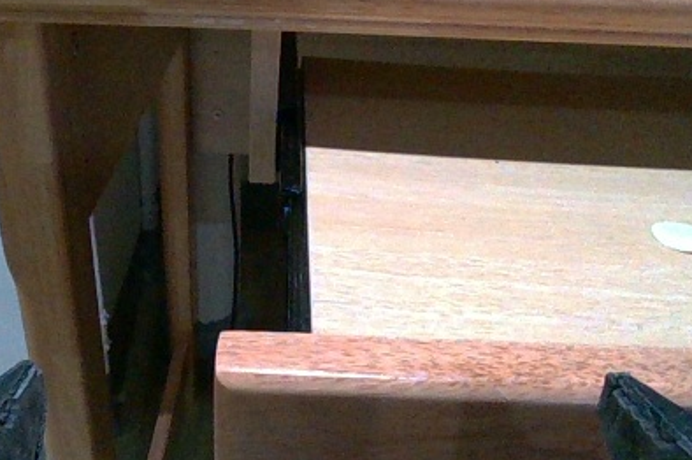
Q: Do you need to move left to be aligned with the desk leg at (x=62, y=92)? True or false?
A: True.
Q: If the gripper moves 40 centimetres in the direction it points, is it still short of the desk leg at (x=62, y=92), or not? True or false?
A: False.
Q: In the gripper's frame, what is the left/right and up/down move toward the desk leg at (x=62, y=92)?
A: Left: 10.8 centimetres, then down: 4.0 centimetres.
